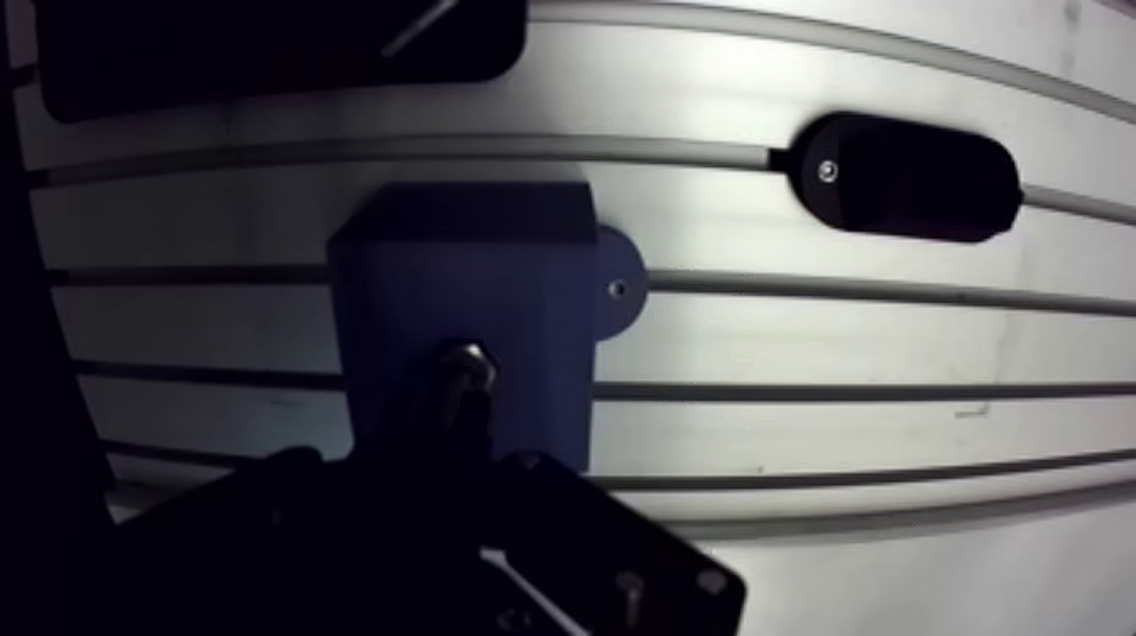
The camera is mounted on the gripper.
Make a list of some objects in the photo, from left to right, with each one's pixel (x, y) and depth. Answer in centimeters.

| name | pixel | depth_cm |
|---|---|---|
| black rectangular object | [98, 58] | 18.6 |
| black oval plastic part | [854, 173] | 21.3 |

